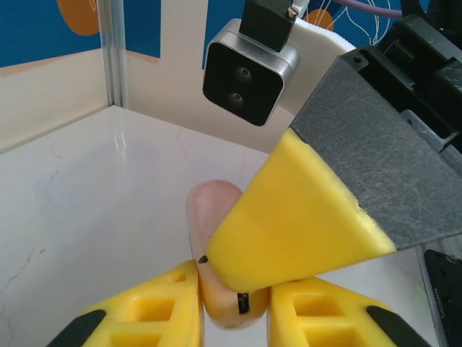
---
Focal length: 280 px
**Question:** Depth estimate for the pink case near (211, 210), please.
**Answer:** Roughly 9.0 cm.

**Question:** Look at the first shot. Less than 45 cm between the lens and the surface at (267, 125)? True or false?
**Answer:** False.

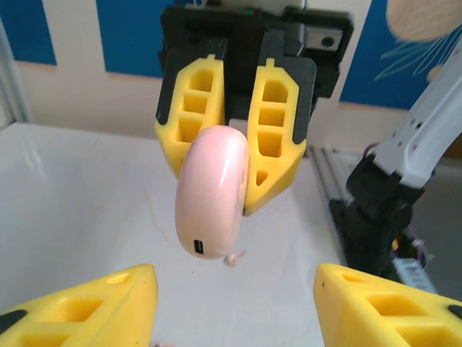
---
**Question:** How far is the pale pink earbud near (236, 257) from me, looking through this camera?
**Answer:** Roughly 41.9 cm.

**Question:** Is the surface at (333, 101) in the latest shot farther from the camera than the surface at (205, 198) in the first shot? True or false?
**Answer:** True.

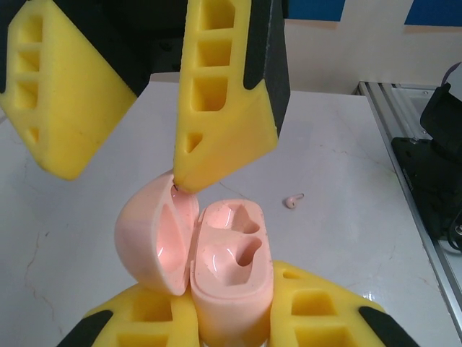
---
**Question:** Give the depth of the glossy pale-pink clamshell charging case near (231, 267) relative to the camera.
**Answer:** Roughly 7.5 cm.

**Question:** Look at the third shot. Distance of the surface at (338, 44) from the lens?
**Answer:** Roughly 60.1 cm.

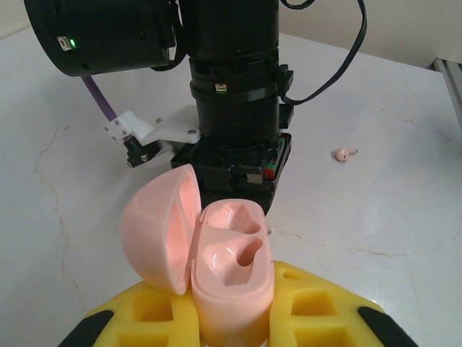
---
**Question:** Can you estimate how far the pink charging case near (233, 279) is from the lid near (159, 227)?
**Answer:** Roughly 2.5 cm.

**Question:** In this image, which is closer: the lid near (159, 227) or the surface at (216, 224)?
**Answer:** The lid near (159, 227).

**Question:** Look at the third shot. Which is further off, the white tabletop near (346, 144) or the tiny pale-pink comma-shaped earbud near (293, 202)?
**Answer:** The white tabletop.

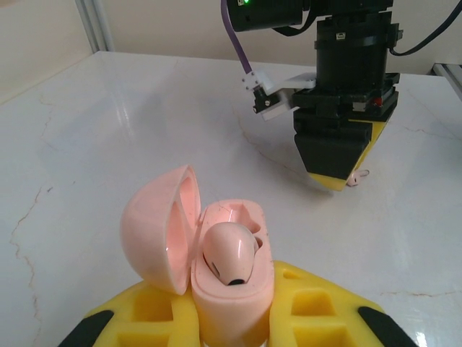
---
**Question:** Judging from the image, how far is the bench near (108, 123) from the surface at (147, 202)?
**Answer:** Roughly 38.2 cm.

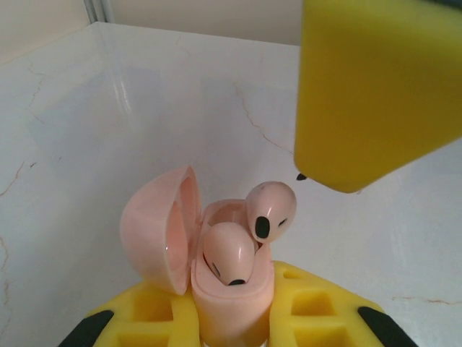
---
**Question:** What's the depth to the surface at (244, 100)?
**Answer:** Roughly 37.4 cm.

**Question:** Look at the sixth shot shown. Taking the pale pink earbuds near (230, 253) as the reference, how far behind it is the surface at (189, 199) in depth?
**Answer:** Roughly 2.6 cm.

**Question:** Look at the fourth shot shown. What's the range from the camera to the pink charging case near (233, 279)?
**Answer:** Roughly 7.3 cm.

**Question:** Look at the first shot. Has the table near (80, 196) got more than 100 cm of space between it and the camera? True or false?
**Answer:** False.

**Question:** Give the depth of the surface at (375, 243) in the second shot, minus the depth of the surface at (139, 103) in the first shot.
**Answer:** -34.2 cm.

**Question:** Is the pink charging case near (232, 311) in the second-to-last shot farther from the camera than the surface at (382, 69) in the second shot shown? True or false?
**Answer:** False.

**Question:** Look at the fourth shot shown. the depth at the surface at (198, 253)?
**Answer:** Roughly 7.3 cm.

